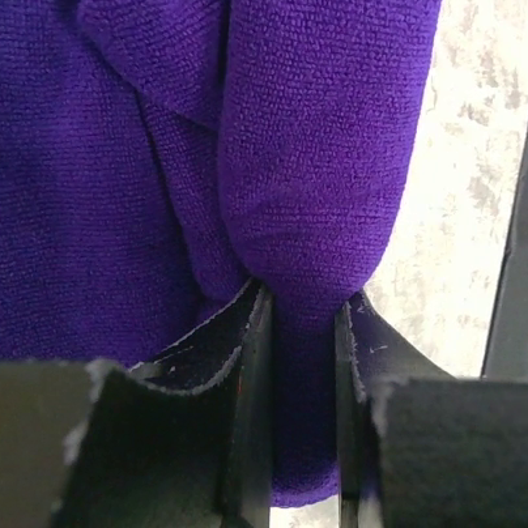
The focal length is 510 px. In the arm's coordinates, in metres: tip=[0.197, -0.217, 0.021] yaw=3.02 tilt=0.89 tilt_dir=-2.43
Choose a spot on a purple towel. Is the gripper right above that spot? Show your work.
Purple towel: at (169, 96)
Spot straight below the gripper: (289, 267)
Offset right in the picture ≈ -0.040 m
Offset up in the picture ≈ 0.053 m
Picture right, in the arm's axes = (cos(yaw), sin(yaw)) = (cos(3.02), sin(3.02)) = (-0.993, 0.121)
Picture up, in the arm's axes = (-sin(yaw), cos(yaw)) = (-0.121, -0.993)
Move = offset right × picture right + offset up × picture up = -0.040 × (-0.993, 0.121) + 0.053 × (-0.121, -0.993) = (0.033, -0.057) m
Goal = tip + move = (0.197, -0.217) + (0.033, -0.057) = (0.230, -0.274) m
Distance to move = √(0.033² + (-0.057)²) = 0.066 m
Lined up (within 0.02 m)? 0.066 ≥ 0.02, so no
